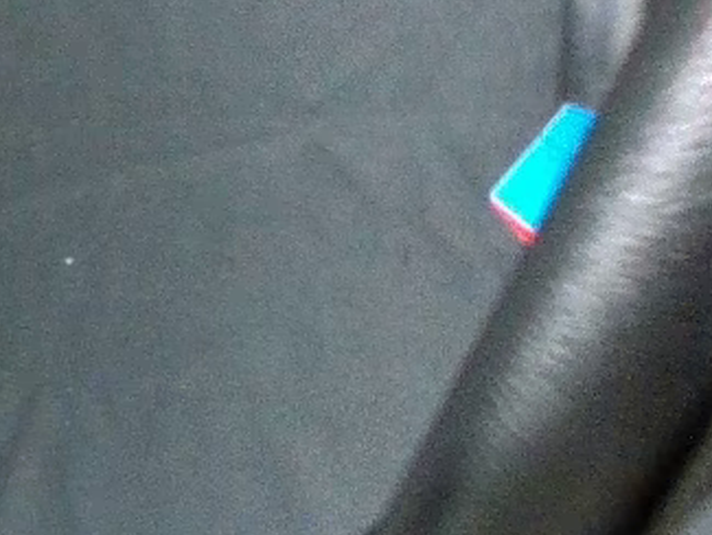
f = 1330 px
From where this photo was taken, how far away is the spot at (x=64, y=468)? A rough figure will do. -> Maybe 0.39 m.
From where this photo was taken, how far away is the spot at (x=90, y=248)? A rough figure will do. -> Maybe 0.39 m.
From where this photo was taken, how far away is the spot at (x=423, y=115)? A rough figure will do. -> Maybe 0.37 m.
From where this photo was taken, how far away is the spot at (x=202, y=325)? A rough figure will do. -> Maybe 0.38 m.
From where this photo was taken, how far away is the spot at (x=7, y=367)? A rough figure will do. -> Maybe 0.40 m.
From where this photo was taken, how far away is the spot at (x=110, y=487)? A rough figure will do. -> Maybe 0.38 m.
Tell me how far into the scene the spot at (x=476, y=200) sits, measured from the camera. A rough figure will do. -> 0.36 m from the camera.
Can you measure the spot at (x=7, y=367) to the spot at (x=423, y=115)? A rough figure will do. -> Around 0.15 m.
